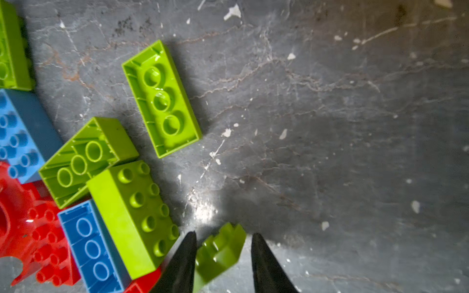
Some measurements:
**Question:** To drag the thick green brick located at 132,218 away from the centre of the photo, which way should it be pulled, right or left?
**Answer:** left

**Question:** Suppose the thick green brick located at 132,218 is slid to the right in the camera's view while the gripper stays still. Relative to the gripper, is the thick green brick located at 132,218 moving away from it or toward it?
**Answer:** toward it

